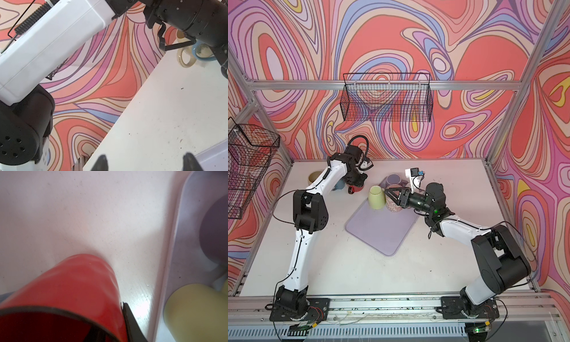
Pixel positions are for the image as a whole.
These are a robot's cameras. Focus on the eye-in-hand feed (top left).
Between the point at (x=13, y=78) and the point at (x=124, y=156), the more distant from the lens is the point at (x=124, y=156).
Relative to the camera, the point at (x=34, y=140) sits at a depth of 30 cm.
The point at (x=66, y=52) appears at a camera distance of 25 cm.
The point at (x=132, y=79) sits 76 cm from the camera.
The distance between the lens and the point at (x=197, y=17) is 23 cm.
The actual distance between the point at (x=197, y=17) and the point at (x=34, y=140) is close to 26 cm.
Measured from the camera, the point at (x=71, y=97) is 74 cm away.
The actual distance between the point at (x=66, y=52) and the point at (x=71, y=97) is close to 50 cm.
